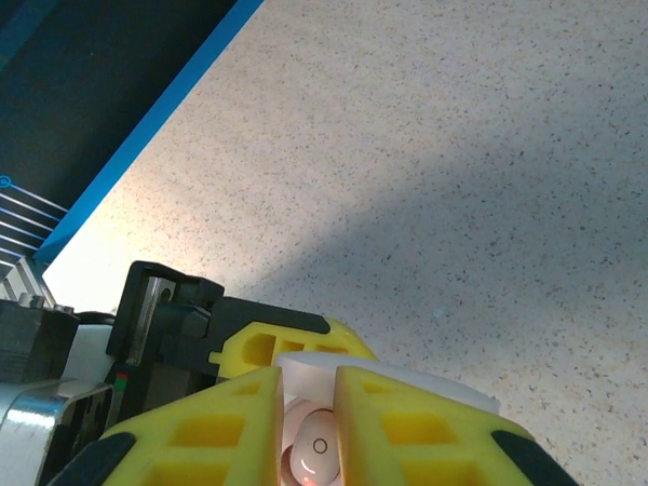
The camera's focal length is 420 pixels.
Input: Is the gap between the fingertips and the earbud at pixel (x=319, y=451) smaller than 49 mm?
Output: Yes.
